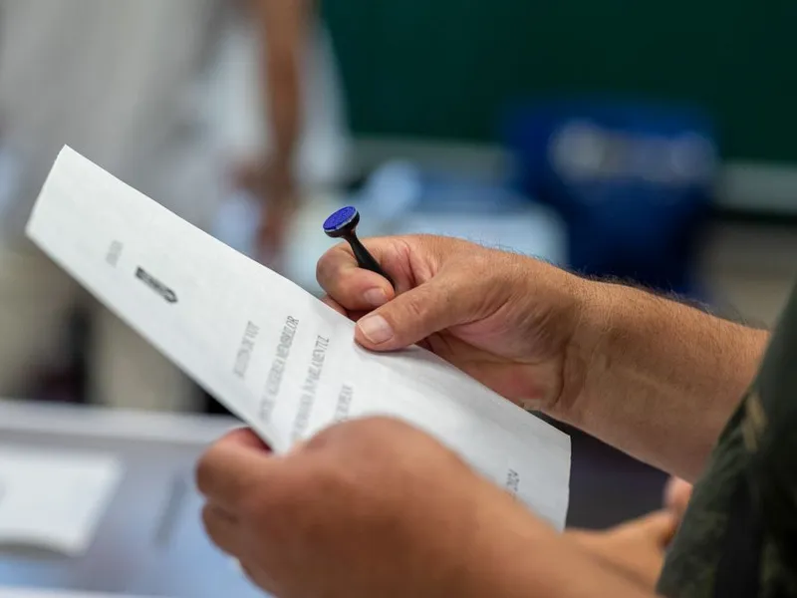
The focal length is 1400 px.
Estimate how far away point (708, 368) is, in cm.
73.1
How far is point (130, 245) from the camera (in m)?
0.617
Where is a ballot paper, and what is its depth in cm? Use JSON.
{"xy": [275, 339], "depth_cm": 61.3}
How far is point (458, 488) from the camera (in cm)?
54.6
